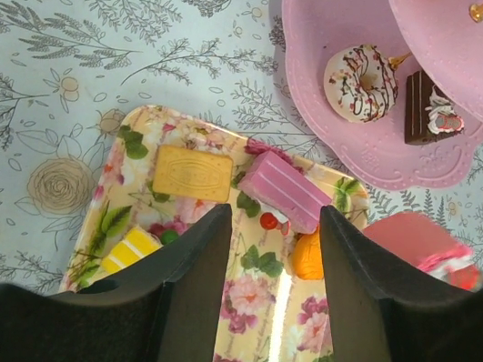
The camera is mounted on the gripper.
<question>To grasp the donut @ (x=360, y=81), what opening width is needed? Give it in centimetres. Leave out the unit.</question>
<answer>6.6</answer>
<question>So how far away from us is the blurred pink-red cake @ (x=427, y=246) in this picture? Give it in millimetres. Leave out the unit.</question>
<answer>176</answer>
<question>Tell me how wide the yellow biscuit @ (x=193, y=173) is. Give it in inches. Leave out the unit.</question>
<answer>1.3</answer>
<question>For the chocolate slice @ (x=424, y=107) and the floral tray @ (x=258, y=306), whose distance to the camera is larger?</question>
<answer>chocolate slice</answer>
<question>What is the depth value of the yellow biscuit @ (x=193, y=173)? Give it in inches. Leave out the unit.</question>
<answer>11.3</answer>
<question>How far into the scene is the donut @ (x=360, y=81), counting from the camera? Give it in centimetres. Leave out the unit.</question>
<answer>34.3</answer>
